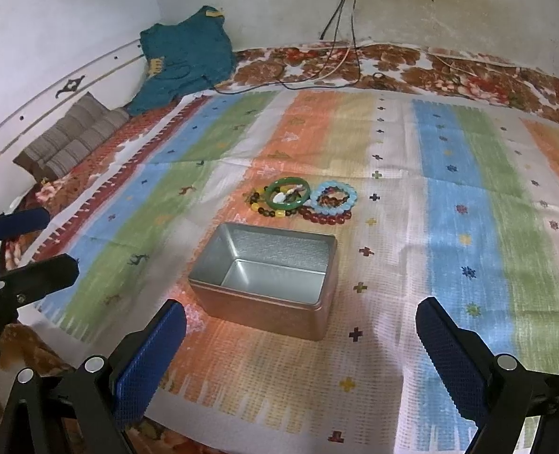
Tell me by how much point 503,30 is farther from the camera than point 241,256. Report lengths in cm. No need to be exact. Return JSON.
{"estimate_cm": 26}

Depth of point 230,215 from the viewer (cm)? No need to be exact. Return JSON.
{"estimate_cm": 44}

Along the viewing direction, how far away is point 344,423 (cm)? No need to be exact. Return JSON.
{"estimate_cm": 21}

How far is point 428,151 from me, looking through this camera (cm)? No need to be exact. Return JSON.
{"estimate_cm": 50}

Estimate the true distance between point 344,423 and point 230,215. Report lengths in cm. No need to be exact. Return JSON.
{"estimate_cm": 33}

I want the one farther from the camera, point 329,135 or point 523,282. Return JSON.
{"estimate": "point 329,135"}

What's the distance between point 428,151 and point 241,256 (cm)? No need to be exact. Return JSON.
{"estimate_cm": 40}

